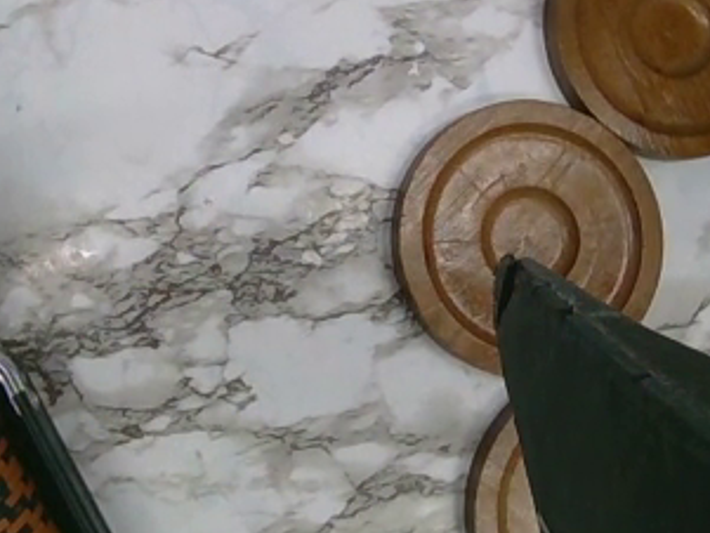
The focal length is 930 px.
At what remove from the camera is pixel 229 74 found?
1.160 ft

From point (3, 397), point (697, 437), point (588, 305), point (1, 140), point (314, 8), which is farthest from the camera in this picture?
point (314, 8)

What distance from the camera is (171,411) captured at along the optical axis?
350 millimetres

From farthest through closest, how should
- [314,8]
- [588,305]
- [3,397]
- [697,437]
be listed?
[314,8] → [3,397] → [588,305] → [697,437]

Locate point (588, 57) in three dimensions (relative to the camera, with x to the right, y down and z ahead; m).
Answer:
(0.094, -0.085, 0.377)

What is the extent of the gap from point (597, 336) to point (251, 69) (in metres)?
0.268

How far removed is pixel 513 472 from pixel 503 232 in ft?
0.301

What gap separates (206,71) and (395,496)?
0.589 ft

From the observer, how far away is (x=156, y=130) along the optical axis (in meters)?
0.347

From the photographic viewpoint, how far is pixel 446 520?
0.374 m

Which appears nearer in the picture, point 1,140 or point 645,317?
point 1,140

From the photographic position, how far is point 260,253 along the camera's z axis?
35.7 cm

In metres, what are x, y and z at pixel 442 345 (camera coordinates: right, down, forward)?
(0.033, 0.029, 0.367)

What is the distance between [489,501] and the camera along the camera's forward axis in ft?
1.206

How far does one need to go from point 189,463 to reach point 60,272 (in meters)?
0.086

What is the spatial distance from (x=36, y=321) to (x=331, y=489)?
0.128 metres

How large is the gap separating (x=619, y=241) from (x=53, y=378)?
22.6 cm

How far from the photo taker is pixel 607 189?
378 millimetres

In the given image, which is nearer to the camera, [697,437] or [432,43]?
[697,437]

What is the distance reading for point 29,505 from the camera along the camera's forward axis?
0.303 metres

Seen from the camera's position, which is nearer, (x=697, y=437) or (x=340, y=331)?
(x=697, y=437)

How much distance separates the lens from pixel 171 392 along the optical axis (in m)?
0.350

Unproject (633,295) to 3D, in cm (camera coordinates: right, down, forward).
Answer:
(10.9, 1.1, 38.0)
